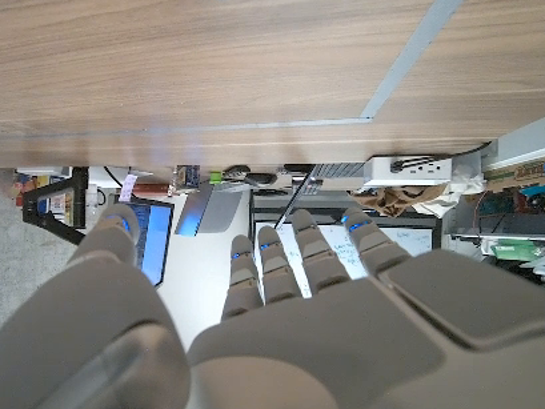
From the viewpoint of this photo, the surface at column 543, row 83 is fourteen inches away.
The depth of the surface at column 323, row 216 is eighty-seven inches.
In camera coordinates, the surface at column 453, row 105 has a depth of sixteen inches.
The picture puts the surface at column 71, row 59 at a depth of ten inches.
